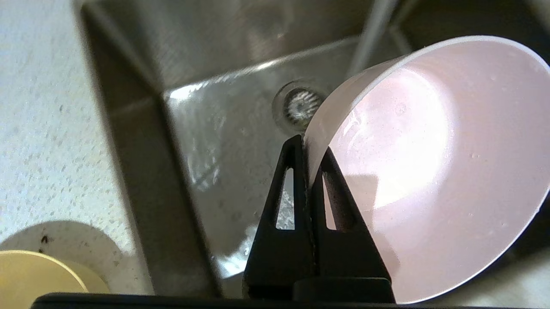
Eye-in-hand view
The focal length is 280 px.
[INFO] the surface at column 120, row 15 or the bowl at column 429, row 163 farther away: the surface at column 120, row 15
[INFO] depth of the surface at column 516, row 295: 0.26 m
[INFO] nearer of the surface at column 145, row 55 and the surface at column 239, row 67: the surface at column 145, row 55
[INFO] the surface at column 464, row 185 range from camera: 0.19 m
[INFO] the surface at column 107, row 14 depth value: 0.31 m
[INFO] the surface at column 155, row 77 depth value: 0.45 m
